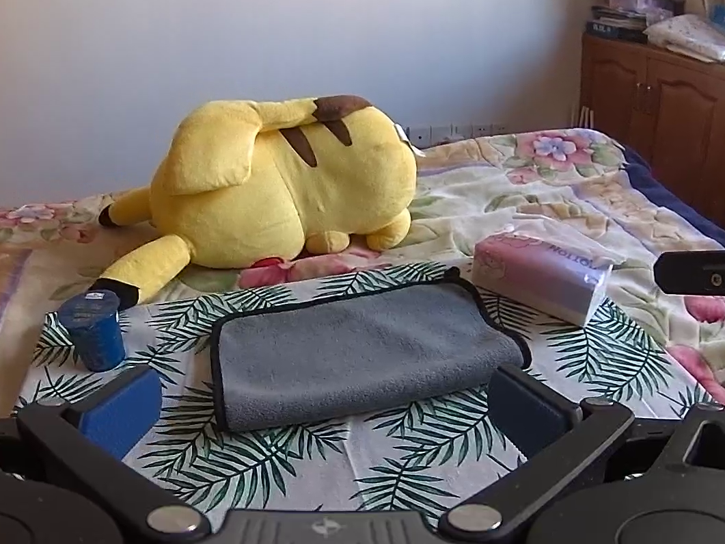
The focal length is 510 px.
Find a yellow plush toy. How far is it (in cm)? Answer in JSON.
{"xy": [283, 196], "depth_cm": 66.7}
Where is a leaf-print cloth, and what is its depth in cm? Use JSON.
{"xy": [255, 456], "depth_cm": 37.8}
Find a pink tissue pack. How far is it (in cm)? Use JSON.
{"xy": [542, 274], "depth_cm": 51.6}
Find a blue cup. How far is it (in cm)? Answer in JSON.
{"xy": [95, 329], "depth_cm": 44.7}
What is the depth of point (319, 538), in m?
0.057
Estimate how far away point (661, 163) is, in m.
1.397
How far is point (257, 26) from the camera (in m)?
1.480
